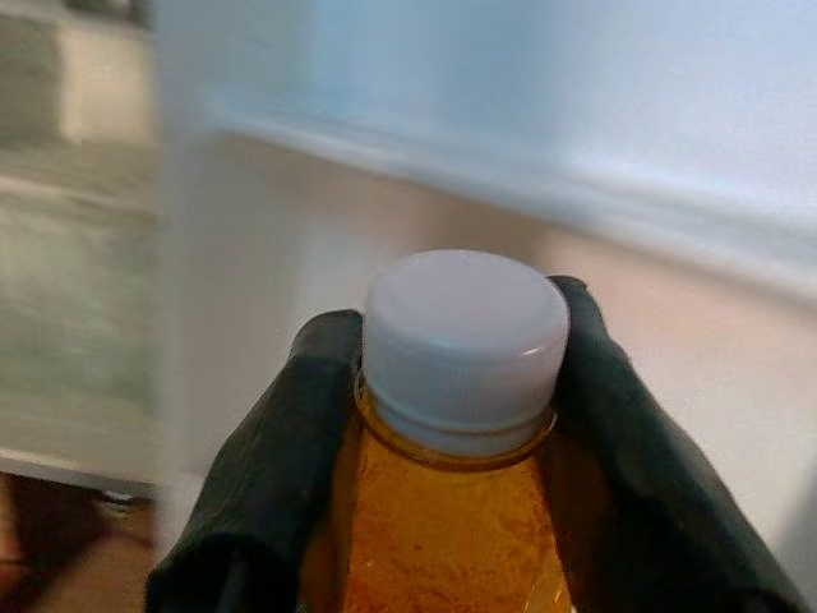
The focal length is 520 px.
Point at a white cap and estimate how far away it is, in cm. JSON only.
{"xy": [466, 326], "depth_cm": 6.4}
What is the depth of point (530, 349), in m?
0.062
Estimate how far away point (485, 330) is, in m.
0.063
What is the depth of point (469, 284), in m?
0.074
